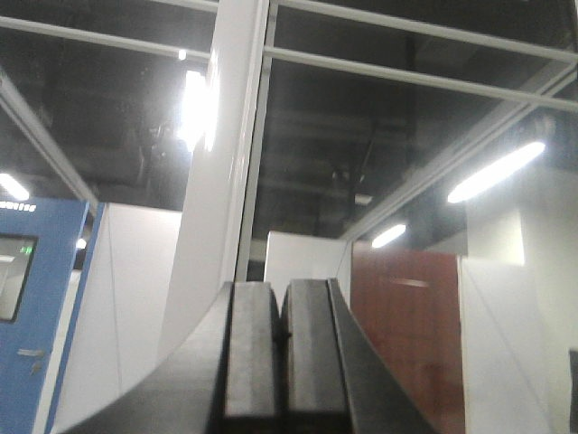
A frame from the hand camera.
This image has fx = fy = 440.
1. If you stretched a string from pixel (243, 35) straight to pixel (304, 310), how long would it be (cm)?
60.9cm.
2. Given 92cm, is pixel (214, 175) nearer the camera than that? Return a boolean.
True
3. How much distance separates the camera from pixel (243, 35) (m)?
0.645m.
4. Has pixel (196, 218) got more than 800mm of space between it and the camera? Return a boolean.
False
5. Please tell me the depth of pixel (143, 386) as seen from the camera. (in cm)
7.3cm.
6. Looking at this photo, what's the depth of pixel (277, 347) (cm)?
8.6cm.
